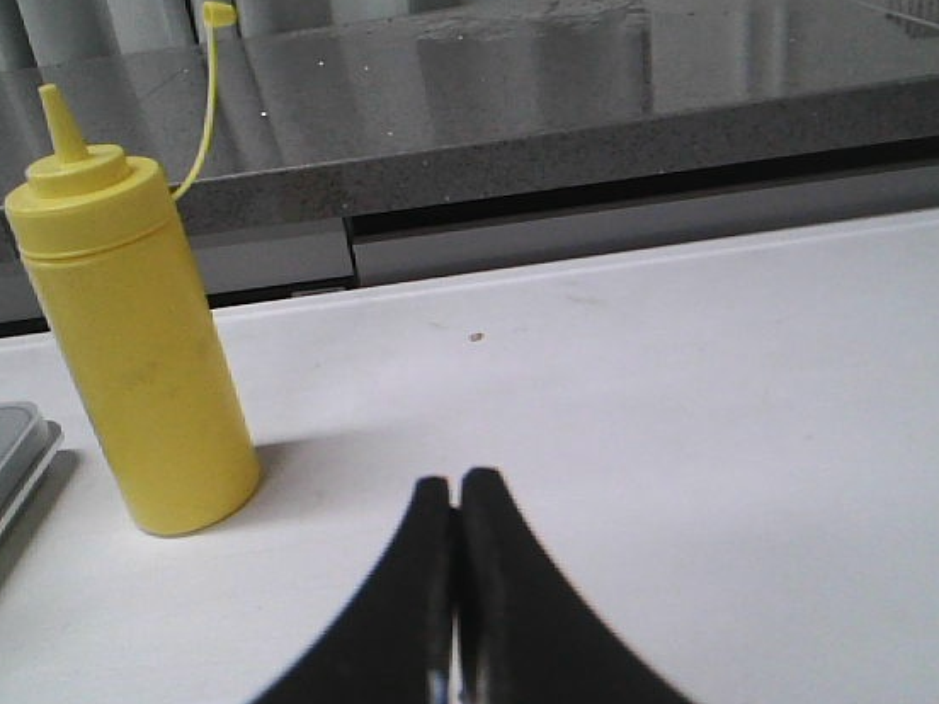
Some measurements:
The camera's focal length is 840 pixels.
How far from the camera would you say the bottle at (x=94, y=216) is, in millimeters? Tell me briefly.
Estimated at 312 millimetres.

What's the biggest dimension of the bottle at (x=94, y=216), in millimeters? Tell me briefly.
I make the bottle at (x=94, y=216) about 199 millimetres.

